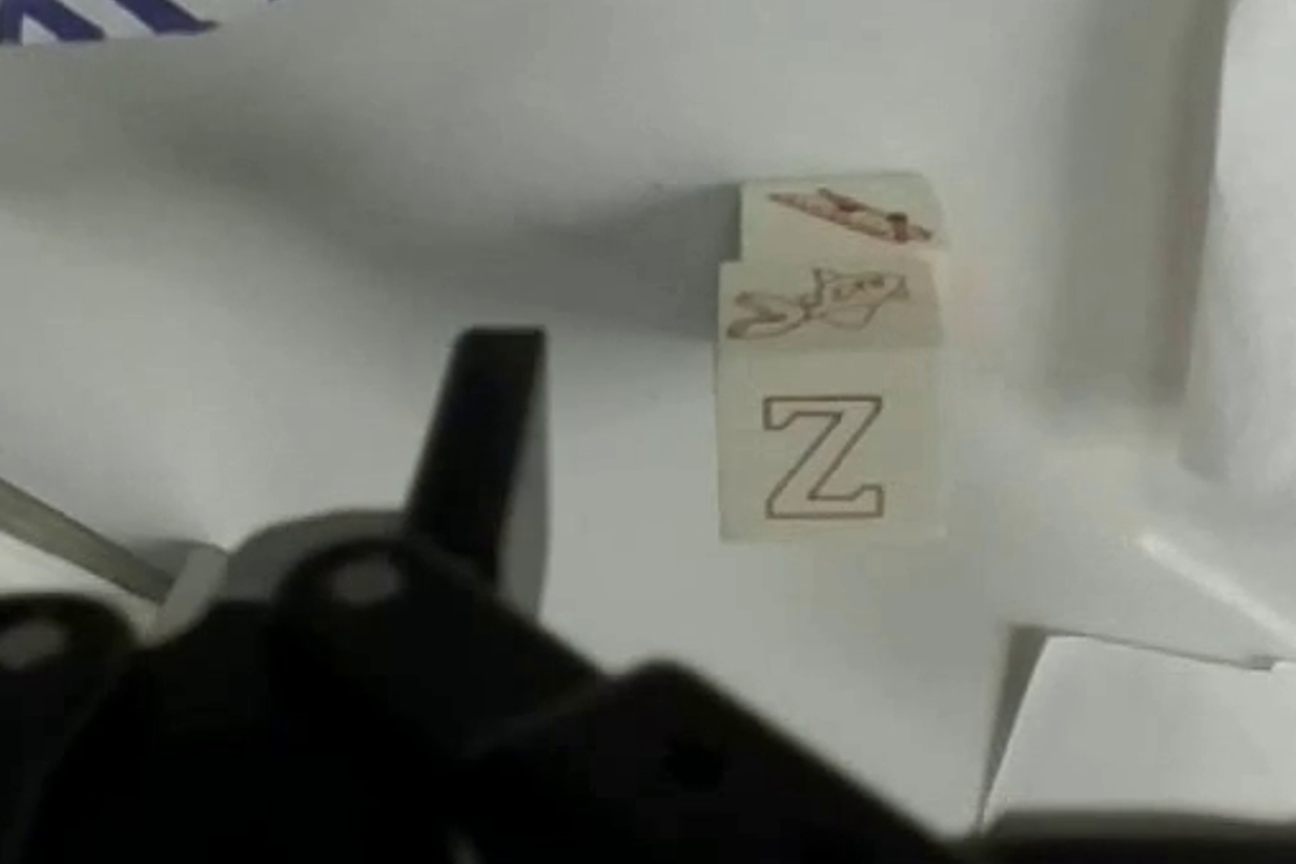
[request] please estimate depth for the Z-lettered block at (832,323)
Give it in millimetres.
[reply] Around 274mm.
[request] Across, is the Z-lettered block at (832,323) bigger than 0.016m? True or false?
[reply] True
